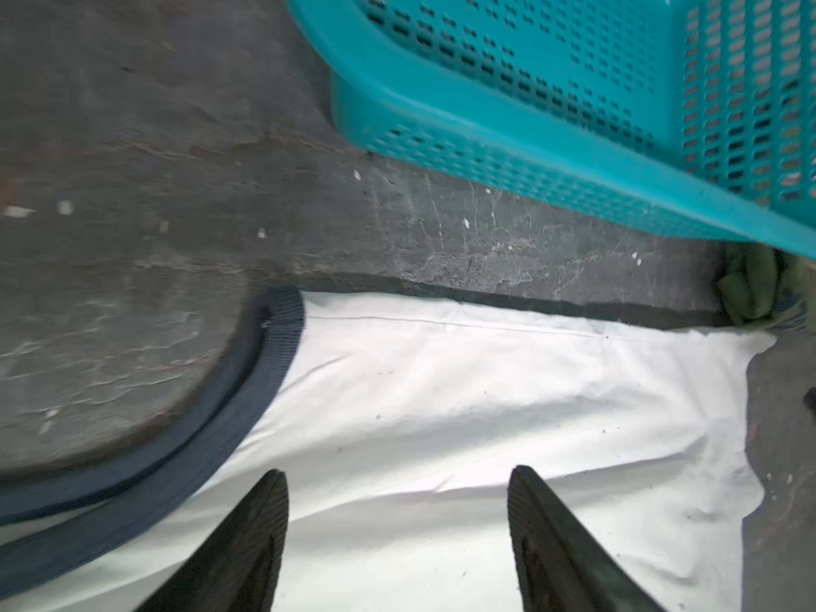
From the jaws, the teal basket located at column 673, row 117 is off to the right as seen in the photo.
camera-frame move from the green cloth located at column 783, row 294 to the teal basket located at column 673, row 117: 0.108 m left, 0.134 m up and 0.017 m back
